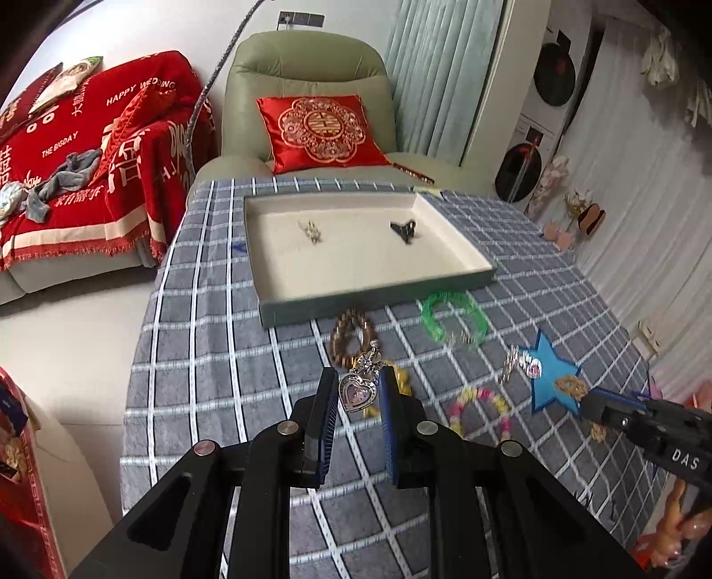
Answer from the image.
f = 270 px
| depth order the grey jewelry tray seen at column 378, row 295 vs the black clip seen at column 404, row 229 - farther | The black clip |
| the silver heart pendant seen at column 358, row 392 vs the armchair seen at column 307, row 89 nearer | The silver heart pendant |
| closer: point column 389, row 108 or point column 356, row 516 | Point column 356, row 516 |
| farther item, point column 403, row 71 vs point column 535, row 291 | Point column 403, row 71 |
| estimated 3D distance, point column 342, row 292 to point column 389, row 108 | 122.3 cm |
